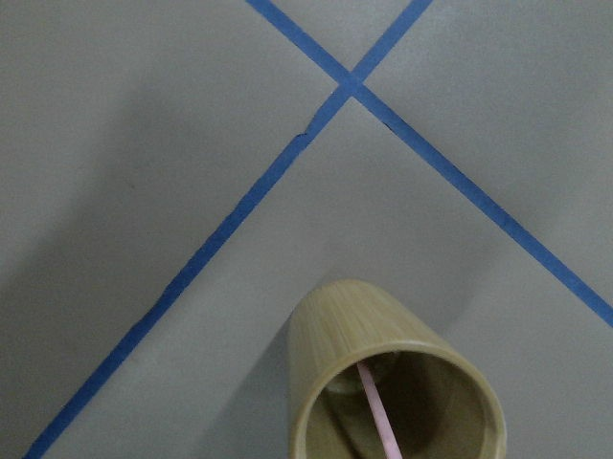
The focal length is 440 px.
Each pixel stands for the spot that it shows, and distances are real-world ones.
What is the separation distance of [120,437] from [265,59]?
257mm

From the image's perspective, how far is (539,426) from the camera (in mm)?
302

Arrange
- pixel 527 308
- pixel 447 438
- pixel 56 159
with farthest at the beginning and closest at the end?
pixel 527 308, pixel 56 159, pixel 447 438

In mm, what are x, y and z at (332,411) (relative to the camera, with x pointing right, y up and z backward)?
(14, -105, -253)

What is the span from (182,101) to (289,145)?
0.231 ft

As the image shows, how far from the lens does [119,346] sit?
0.28 meters

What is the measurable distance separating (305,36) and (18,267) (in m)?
0.23

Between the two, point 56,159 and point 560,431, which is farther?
point 560,431

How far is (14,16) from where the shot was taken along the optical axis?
26.0 centimetres

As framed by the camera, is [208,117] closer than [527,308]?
Yes

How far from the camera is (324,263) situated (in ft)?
0.93

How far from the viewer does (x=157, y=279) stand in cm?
27.9

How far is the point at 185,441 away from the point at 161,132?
19.9 cm

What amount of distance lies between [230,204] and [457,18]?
18.3cm

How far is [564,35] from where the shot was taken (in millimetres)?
281

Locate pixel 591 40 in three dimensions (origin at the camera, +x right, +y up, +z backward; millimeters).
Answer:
(182, 121, -283)

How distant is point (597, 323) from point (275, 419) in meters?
0.23

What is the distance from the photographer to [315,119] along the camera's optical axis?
0.907 ft

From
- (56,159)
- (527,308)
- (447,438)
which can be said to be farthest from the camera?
(527,308)

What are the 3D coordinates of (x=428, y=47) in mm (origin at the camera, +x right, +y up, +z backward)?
(76, 113, -277)

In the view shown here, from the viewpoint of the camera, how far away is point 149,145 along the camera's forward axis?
272 mm

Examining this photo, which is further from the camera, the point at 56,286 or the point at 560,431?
the point at 560,431

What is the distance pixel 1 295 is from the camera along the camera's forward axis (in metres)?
0.27
